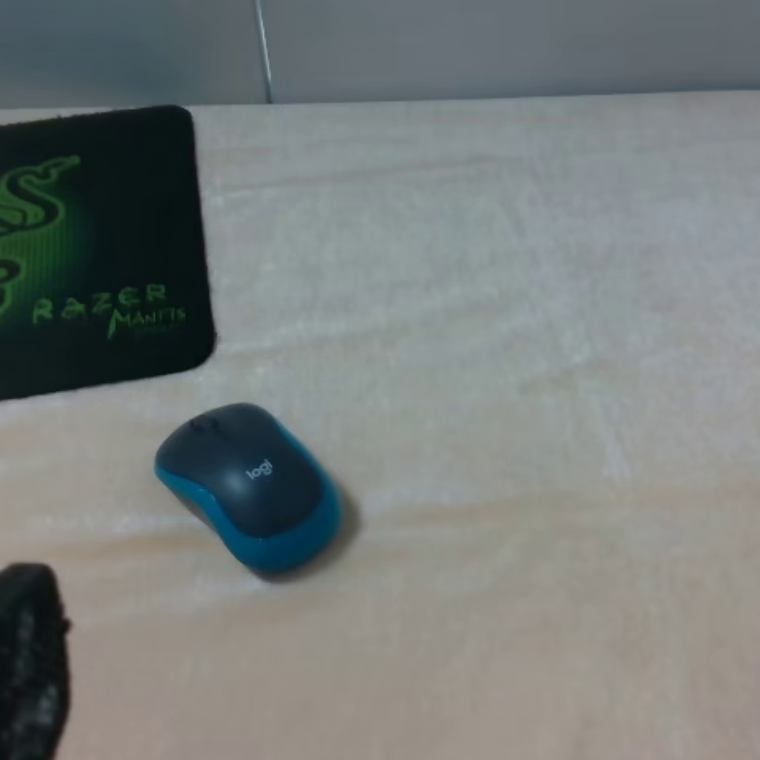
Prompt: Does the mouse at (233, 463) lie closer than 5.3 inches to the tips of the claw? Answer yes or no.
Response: No.

